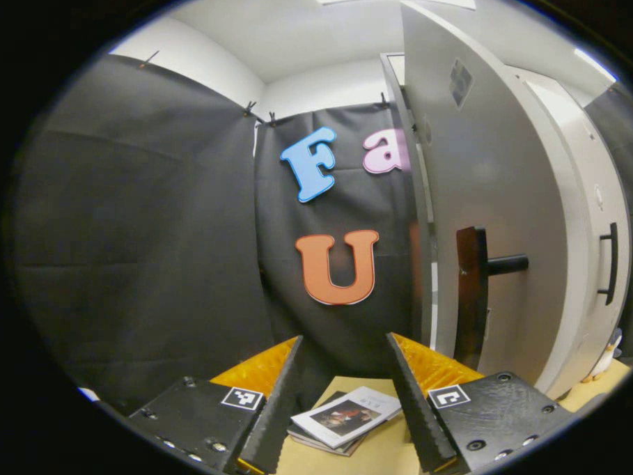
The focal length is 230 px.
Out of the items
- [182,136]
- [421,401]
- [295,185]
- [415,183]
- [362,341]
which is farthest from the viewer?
[295,185]

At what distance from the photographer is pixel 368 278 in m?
0.808

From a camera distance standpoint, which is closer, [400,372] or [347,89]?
[400,372]

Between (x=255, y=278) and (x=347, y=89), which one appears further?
(x=347, y=89)

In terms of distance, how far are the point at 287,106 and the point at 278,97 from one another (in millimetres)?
200

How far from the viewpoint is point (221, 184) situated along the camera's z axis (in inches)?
29.78

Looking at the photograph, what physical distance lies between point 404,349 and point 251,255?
0.801 metres

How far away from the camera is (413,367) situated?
91 mm

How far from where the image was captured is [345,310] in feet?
2.690

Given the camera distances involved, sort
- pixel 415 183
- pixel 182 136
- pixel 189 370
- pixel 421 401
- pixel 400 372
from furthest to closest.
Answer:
pixel 182 136
pixel 189 370
pixel 415 183
pixel 400 372
pixel 421 401

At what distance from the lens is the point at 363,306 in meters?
0.802

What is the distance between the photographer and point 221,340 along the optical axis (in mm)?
644

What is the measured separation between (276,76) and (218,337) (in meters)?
2.234

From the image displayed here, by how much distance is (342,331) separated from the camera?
816mm

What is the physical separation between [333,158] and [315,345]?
0.894m

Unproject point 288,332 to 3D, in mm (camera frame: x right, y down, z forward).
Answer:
(-131, 459, 872)

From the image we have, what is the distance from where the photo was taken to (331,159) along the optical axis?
871 mm

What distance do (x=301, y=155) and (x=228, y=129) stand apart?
352 mm

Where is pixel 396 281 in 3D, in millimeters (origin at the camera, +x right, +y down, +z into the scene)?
(297, 190, 779)

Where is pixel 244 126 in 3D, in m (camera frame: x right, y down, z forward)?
(-0.348, -0.567, 0.863)

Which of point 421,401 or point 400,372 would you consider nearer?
point 421,401

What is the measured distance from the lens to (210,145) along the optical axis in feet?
2.319

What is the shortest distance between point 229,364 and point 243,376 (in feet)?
2.491
